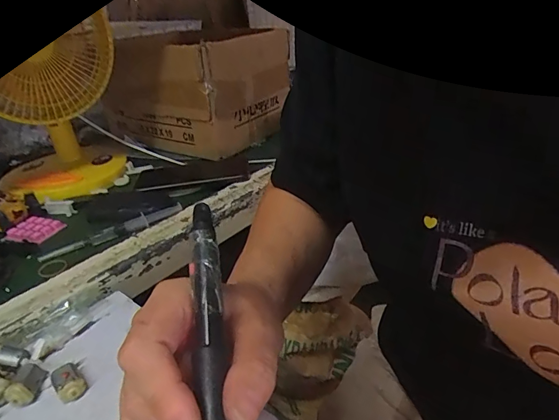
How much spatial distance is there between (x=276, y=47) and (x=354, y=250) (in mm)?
379

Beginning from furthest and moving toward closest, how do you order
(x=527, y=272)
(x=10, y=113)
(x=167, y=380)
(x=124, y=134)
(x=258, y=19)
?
(x=258, y=19) > (x=124, y=134) > (x=10, y=113) > (x=527, y=272) > (x=167, y=380)

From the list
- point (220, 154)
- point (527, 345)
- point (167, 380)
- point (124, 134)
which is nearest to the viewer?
point (167, 380)

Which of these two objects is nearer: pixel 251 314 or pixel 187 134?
pixel 251 314

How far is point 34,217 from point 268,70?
1.431 ft

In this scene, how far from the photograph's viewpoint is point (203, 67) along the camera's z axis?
60.9 centimetres

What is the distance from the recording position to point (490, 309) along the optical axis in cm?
21.5

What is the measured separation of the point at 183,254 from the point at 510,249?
0.370 meters

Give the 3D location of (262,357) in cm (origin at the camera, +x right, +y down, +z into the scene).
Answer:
(-0.8, 6.7, 18.4)

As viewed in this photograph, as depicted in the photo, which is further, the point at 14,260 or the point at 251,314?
the point at 14,260

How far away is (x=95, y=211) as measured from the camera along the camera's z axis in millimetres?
568

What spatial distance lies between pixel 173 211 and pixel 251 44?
1.048ft

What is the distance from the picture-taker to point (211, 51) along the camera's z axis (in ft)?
1.979

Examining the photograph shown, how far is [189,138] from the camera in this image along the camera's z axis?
2.267 feet

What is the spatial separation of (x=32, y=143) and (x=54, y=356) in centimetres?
65.3

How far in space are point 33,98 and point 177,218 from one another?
0.260 meters

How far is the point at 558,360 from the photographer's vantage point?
0.206m

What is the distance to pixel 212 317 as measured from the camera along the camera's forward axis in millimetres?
193

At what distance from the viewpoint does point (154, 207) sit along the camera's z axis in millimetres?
533

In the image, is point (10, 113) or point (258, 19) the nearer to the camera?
point (10, 113)

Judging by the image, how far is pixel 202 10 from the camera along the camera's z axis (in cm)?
129.4

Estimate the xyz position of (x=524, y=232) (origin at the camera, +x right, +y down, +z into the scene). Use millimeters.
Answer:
(120, 11, 200)

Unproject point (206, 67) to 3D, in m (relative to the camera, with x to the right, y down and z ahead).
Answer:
(-0.110, -0.213, 0.610)
